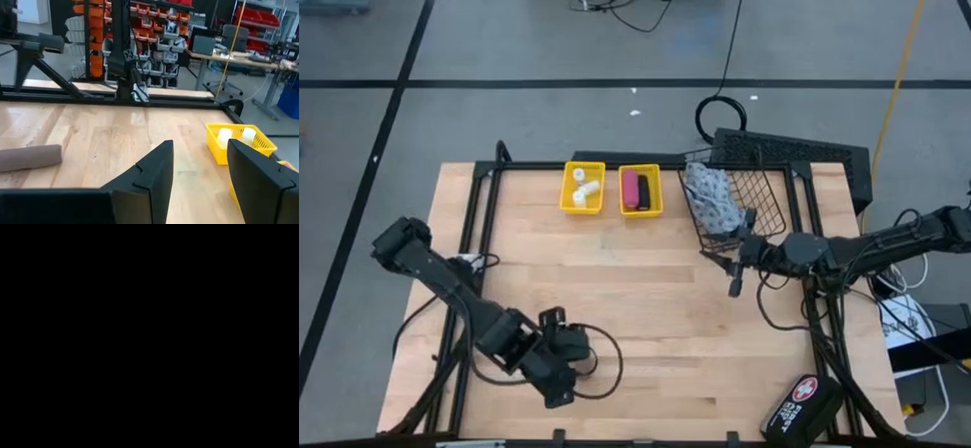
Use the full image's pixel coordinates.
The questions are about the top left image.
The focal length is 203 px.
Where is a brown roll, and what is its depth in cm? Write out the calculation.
Position in the image: (25, 157)
Edge pixels: (24, 147), (26, 168)
Apparent span = sqrt((26 - 24)^2 + (168 - 147)^2) = 21 px
Real span ≈ 3.9 cm
Distance from the camera = focal length * real span / apparent span = 203 * 3.9 / 21 = 37.7 cm
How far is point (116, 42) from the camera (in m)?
0.58
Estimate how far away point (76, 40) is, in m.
2.33
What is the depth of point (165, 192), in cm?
8.1
